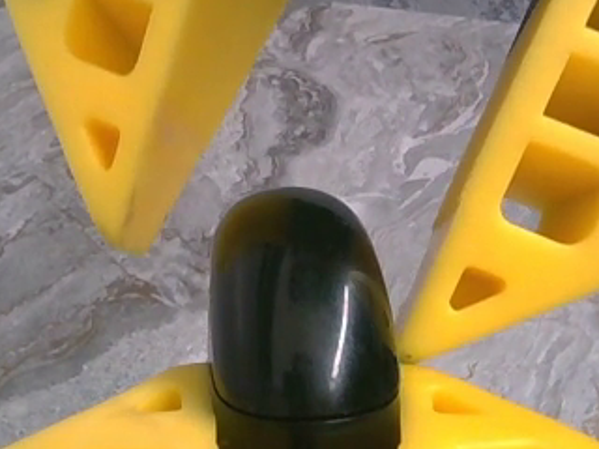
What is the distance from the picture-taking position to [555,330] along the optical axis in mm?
423

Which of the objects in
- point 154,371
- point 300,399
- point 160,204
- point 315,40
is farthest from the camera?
point 315,40

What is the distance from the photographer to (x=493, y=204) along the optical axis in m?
0.085

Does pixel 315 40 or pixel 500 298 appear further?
pixel 315 40

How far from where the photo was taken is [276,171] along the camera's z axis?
53.3cm

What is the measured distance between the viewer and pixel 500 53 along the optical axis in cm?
63.4

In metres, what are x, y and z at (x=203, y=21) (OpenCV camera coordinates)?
(-0.013, -0.027, 0.095)

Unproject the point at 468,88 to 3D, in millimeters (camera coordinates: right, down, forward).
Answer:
(139, -112, 598)

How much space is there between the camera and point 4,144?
57.1 centimetres

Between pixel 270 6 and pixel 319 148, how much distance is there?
42.5 cm

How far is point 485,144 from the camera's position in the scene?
3.27 inches

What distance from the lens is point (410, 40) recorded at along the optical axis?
0.657 metres

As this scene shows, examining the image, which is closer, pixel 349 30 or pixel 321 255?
pixel 321 255

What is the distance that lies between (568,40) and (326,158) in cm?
46.3

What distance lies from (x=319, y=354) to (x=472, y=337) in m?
0.025

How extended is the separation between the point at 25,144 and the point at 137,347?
0.749ft

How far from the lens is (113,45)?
0.101 metres
